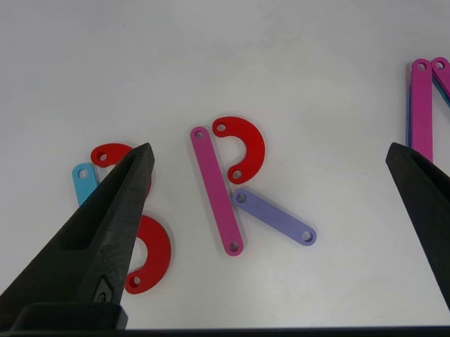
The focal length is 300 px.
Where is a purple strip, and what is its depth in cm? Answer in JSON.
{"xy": [275, 218], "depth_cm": 28.5}
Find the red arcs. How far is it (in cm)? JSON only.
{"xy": [255, 147], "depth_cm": 29.9}
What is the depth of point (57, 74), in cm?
32.2
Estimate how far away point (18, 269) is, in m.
0.277
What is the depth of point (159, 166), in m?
0.299
